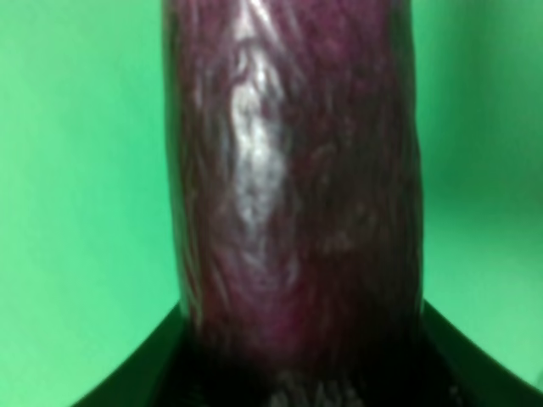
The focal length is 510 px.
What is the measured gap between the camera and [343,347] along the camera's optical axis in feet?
0.267

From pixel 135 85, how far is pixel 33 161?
0.068 m

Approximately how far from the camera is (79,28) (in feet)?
0.788

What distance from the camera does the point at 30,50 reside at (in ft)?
0.803

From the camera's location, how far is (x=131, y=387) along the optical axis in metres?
0.084

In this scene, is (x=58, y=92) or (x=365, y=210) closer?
(x=365, y=210)

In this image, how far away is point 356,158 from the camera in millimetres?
78

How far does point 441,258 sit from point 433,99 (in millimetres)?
83

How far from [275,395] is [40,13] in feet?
0.733

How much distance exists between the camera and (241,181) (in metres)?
0.076

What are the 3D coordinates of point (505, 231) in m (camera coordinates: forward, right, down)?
(0.265, 0.117, 0.013)

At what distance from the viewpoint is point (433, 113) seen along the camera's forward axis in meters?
0.246

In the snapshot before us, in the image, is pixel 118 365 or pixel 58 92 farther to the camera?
pixel 118 365

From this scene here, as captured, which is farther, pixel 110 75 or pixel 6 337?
pixel 6 337

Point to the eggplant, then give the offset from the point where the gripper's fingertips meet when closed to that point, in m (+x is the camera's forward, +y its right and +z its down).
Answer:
[293,187], offset (-0.049, -0.001, -0.033)

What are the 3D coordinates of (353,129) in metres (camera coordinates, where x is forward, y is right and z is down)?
(0.077, 0.012, -0.012)

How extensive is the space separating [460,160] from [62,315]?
0.231 meters

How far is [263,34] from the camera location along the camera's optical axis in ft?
0.237
